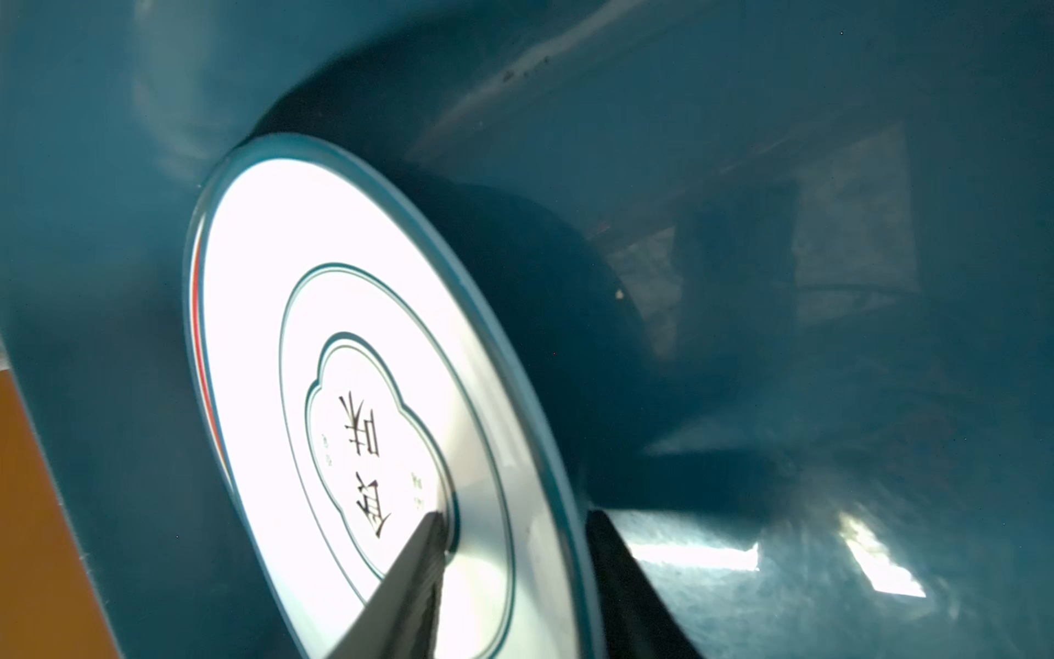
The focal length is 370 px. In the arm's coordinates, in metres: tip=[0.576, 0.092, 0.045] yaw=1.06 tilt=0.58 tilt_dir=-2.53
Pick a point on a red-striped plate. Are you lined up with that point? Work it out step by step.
Red-striped plate: at (199, 297)
Where the gripper would land: (510, 530)
Offset right in the picture ≈ -0.156 m
Offset up in the picture ≈ 0.043 m
Picture right, in the arm's axes = (cos(yaw), sin(yaw)) = (cos(1.06), sin(1.06)) = (0.489, 0.872)
Picture up, in the arm's axes = (-sin(yaw), cos(yaw)) = (-0.872, 0.489)
Move = offset right × picture right + offset up × picture up = -0.156 × (0.489, 0.872) + 0.043 × (-0.872, 0.489) = (-0.114, -0.115) m
Goal = tip + move = (0.576, 0.092) + (-0.114, -0.115) = (0.462, -0.023) m
Distance to move = √((-0.114)² + (-0.115)²) = 0.162 m
Lined up (within 0.02 m)? 0.162 ≥ 0.02, so no
